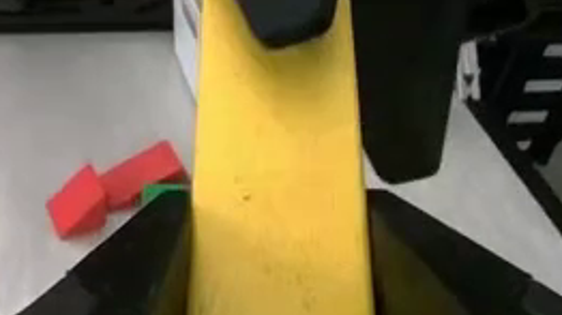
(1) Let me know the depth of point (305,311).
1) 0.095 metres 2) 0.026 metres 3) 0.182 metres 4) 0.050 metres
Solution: 1)
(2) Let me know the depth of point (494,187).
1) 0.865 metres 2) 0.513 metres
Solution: 2)
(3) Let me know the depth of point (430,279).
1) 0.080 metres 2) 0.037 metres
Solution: 1)
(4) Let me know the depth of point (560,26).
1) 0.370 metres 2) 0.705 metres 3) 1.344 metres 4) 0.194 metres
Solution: 2)
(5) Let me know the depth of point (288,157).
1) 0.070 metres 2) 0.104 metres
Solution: 2)
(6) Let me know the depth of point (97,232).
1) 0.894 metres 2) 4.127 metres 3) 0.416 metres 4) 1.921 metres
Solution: 3)
